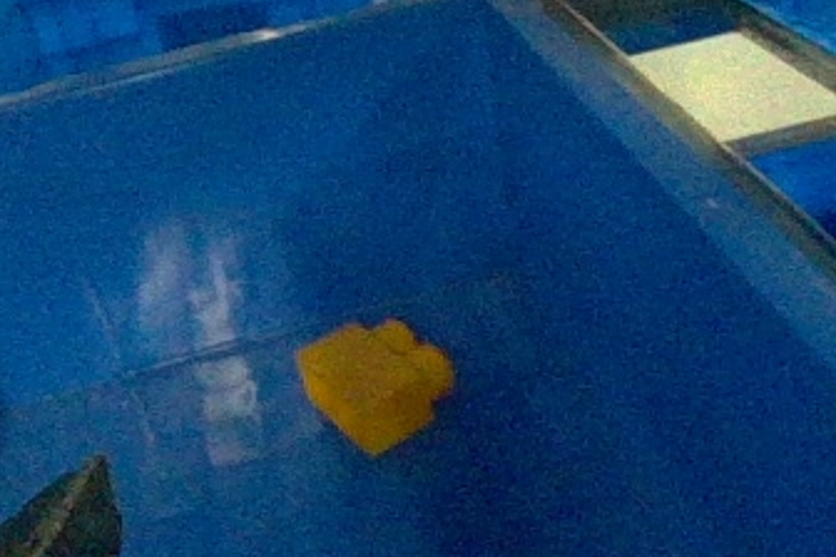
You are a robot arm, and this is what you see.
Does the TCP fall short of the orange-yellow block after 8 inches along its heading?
Yes
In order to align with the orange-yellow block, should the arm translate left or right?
Left
